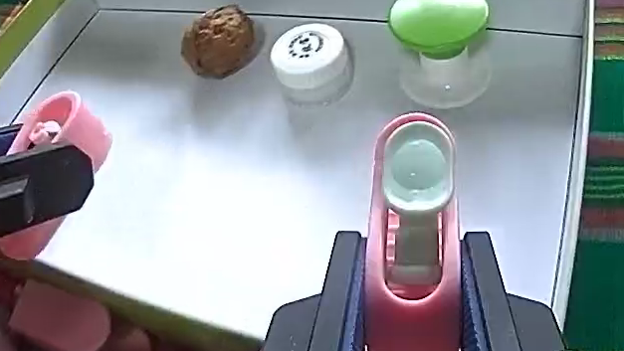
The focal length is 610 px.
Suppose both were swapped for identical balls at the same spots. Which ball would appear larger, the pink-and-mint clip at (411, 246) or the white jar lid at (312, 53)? the pink-and-mint clip
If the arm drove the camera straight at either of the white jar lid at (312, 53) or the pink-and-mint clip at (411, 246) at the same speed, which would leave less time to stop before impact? the pink-and-mint clip
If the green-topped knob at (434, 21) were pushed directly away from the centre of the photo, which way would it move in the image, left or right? right
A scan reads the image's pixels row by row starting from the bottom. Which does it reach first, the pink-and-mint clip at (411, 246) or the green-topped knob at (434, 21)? the pink-and-mint clip
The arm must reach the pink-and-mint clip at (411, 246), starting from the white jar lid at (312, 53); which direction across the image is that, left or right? right
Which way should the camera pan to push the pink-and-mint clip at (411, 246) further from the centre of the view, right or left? left
